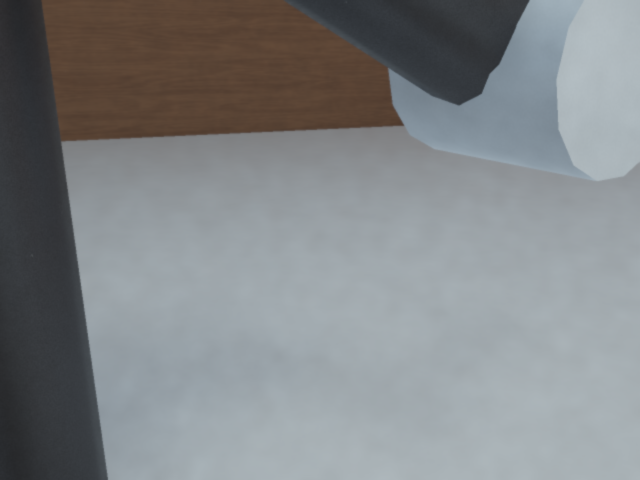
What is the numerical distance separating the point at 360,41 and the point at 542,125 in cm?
8.1

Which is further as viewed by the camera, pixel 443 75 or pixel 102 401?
pixel 102 401

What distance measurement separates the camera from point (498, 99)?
32.8 centimetres

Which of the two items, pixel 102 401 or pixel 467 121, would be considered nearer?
pixel 467 121

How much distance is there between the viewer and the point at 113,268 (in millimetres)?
1255

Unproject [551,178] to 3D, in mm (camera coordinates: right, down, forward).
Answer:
(605, -161, 2077)

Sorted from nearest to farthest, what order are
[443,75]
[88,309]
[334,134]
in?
1. [443,75]
2. [88,309]
3. [334,134]

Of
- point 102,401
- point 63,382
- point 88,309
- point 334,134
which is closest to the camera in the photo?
point 63,382

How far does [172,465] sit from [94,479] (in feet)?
1.297

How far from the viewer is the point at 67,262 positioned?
305 mm

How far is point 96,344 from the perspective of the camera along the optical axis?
3.170ft

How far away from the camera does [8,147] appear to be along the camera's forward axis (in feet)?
0.895

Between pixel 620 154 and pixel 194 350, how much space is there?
0.698m

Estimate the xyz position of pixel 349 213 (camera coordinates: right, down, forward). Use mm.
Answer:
(61, -55, 1648)

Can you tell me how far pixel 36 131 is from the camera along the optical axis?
282 mm

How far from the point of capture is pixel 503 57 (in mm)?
322

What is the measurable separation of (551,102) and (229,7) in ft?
7.985

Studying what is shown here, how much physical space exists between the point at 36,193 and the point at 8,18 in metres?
0.061

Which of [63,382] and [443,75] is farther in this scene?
[443,75]

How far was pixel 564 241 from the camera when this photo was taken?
4.850 ft

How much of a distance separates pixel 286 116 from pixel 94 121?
66.6 cm

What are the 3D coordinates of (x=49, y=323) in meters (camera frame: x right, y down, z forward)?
(-0.101, 0.031, 0.298)

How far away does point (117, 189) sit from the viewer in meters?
1.815
